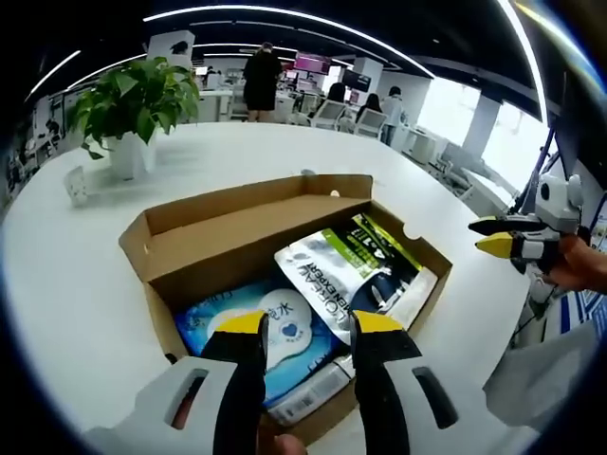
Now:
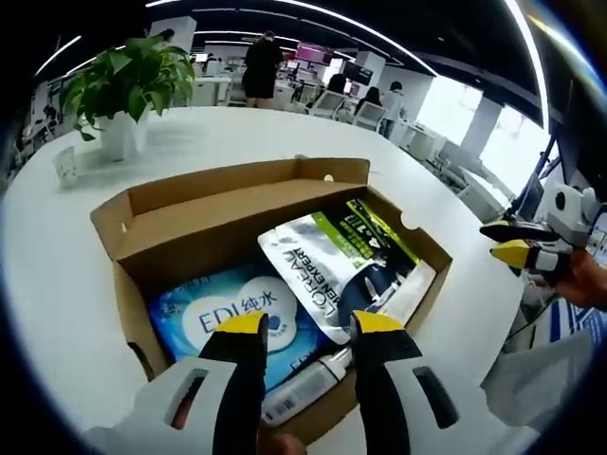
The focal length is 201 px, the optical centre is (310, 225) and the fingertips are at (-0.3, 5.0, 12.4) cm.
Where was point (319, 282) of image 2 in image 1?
[330, 292]
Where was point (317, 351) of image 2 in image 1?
[331, 353]
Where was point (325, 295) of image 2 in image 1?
[336, 303]
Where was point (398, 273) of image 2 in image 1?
[402, 280]
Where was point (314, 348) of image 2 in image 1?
[328, 351]
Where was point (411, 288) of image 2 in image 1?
[414, 294]
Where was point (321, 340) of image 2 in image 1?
[335, 343]
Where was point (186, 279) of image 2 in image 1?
[209, 294]
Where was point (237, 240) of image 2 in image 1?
[255, 257]
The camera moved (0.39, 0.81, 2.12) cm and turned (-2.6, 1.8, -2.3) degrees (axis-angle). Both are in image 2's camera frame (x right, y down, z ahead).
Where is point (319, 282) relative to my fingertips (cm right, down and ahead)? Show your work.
Match in image 1: (330, 292)
Lens distortion: small
Without the rotation = (330, 292) rotated by (2.6, -1.8, 2.3) degrees = (321, 282)
Shift in x = 321 - 319 = 2 px, too small to triangulate
Estimated depth ≈ 16.3 cm
Right of the camera ≈ 0.7 cm
Down from the camera ≈ 4.8 cm
Offset = (right, down, depth) - fingertips = (0.7, 4.8, 16.3) - (-0.3, 5.0, 12.4) = (1.0, -0.2, 3.9) cm
Between the fingers? no
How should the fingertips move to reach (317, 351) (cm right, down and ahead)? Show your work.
Match in image 1: (331, 353)
Lens distortion: too large to triangulate
Estimated depth ≈ 15.1 cm
Right of the camera ≈ 0.6 cm
Down from the camera ≈ 11.0 cm
Offset = (right, down, depth) - fingertips = (0.6, 11.0, 15.1) - (-0.3, 5.0, 12.4) = (0.9, 6.0, 2.7) cm
Between the fingers? no
